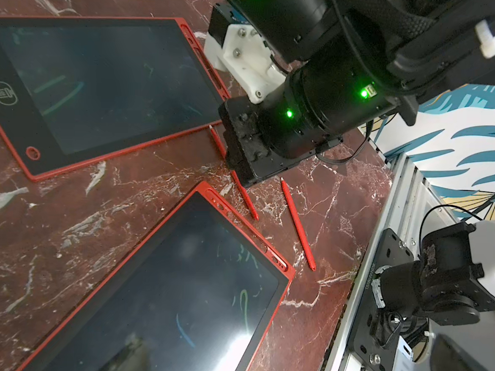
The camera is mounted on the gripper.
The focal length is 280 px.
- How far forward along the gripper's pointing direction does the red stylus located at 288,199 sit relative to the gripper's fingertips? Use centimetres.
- 26.1 centimetres
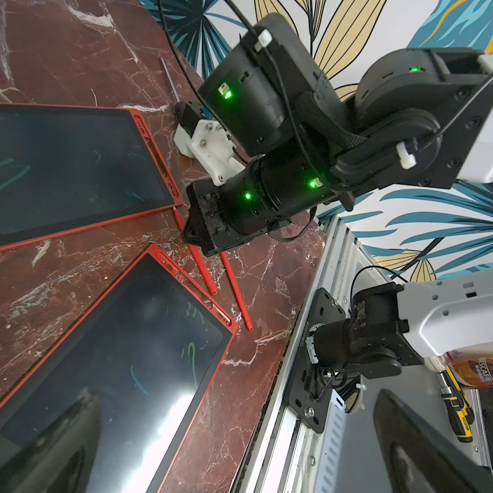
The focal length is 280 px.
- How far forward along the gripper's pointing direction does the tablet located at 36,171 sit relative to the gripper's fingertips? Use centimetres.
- 21.5 centimetres
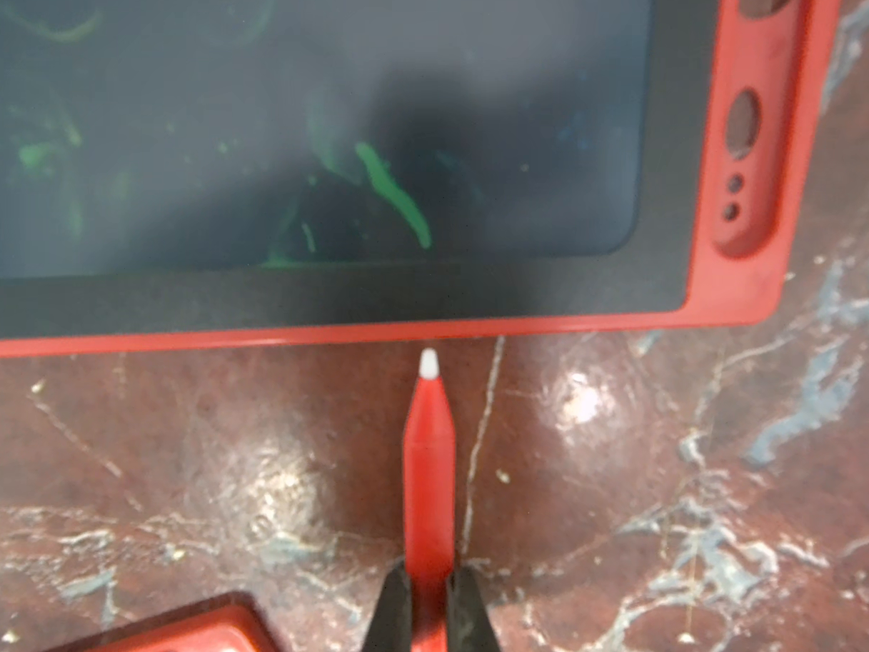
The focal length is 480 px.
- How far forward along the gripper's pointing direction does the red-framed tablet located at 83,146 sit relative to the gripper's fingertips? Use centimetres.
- 1.0 centimetres
